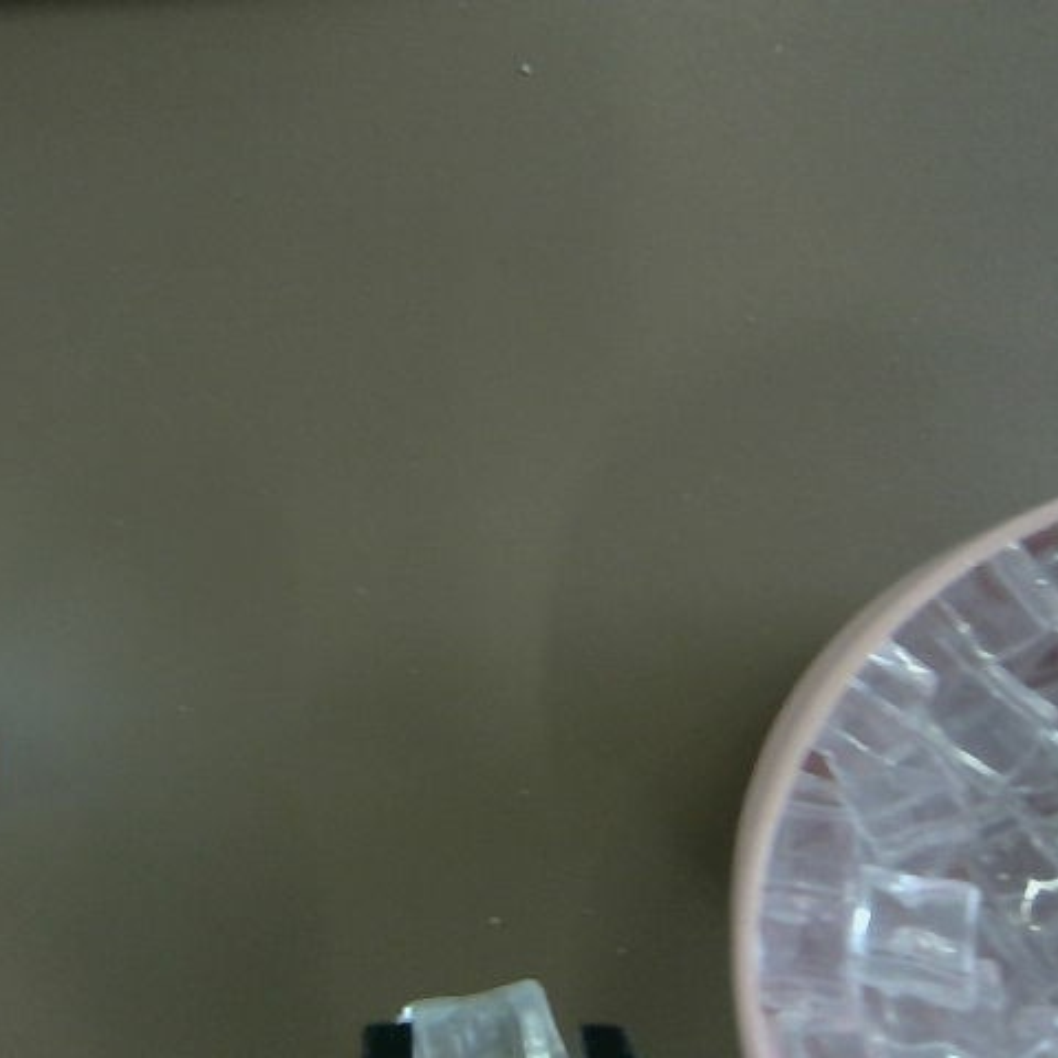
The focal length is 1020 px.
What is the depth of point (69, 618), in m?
0.314
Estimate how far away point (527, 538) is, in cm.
29.9
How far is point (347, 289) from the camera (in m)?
0.303
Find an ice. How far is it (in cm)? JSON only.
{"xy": [913, 924], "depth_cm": 22.6}
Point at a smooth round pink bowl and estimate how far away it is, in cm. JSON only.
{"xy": [810, 706], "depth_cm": 20.4}
